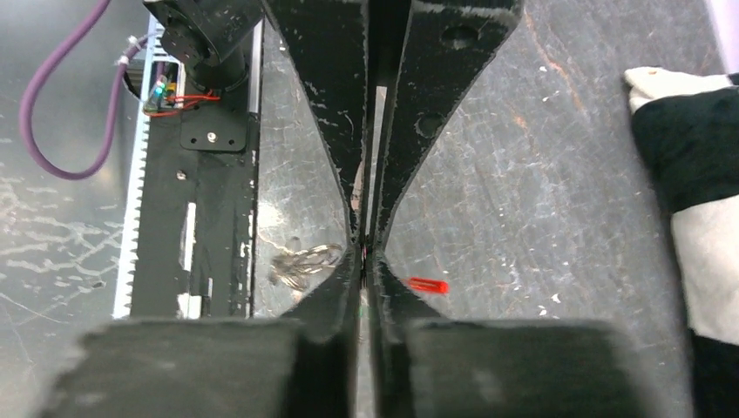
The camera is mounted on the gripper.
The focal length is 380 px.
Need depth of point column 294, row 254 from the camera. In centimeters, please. 40.8 centimeters.
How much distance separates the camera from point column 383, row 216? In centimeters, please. 13.8 centimeters.
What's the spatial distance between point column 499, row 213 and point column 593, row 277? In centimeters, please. 14.2 centimeters.
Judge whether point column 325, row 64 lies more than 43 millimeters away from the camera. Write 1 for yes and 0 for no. 1
